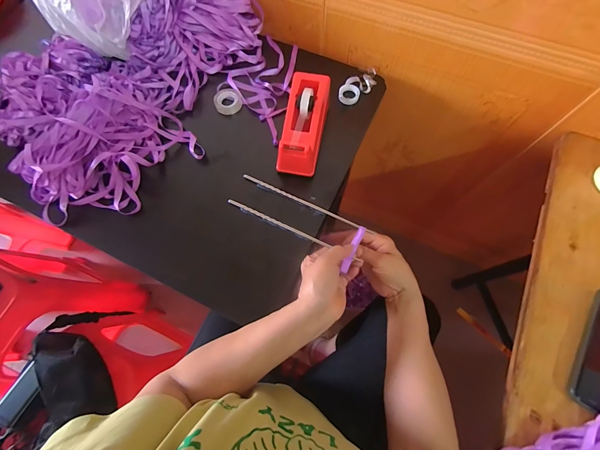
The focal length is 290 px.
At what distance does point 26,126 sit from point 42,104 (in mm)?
47

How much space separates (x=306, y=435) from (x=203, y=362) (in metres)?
0.15

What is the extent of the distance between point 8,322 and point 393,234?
1127 millimetres

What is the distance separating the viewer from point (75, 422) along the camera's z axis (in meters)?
0.29

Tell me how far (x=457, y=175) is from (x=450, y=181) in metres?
0.04

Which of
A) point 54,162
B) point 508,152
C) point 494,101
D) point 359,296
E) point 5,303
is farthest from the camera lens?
point 359,296

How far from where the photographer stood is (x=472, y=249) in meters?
0.95

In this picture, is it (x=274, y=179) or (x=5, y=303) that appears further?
(x=5, y=303)

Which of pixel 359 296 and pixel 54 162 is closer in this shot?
pixel 54 162

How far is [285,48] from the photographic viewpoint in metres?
0.57

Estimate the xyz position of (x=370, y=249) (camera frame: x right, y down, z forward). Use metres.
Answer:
(0.108, 0.037, 0.439)

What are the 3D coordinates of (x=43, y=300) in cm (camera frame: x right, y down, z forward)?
(-72.0, 21.3, 80.9)

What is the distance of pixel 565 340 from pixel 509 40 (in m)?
0.44

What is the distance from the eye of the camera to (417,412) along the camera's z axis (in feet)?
1.17

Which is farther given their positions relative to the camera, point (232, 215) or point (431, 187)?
point (431, 187)

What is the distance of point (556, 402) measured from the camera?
37.3 centimetres

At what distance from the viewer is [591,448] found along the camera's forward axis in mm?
333

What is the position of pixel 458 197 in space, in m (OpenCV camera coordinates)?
(0.461, -0.079, 0.839)

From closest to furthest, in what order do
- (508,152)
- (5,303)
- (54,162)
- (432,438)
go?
(432,438), (54,162), (508,152), (5,303)

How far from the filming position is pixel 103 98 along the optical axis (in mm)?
475

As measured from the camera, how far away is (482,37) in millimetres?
445

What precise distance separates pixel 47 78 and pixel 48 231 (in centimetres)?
103.4

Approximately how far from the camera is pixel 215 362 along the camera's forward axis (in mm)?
354
